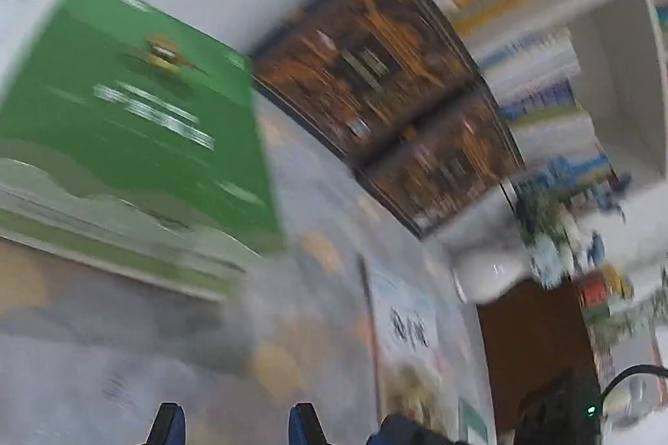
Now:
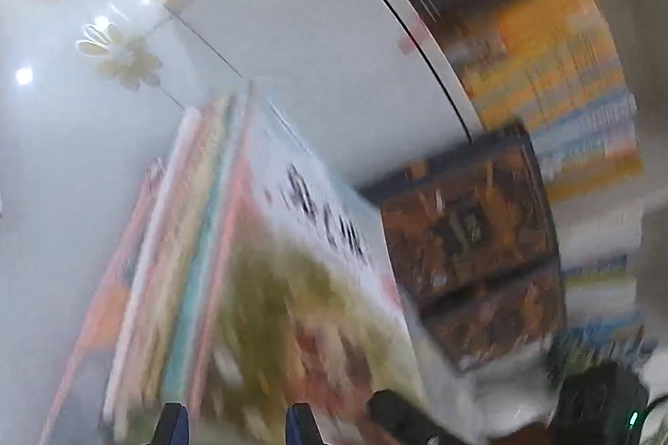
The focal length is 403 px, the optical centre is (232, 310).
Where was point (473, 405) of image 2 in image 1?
[449, 273]
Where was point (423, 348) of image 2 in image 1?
[367, 208]
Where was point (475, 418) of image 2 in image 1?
[453, 286]
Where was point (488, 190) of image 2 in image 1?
[373, 18]
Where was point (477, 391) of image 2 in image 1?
[451, 260]
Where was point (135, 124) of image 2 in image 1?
out of view
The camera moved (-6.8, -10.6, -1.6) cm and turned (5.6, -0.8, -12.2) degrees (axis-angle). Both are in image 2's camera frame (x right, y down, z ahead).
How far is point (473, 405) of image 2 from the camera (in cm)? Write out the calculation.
Same point in image 1: (449, 273)
Lens distortion: too large to triangulate
Estimated depth ~ 68.4 cm
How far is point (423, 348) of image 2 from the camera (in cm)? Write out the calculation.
Same point in image 1: (367, 208)
Lens distortion: too large to triangulate
Estimated depth ~ 52.0 cm
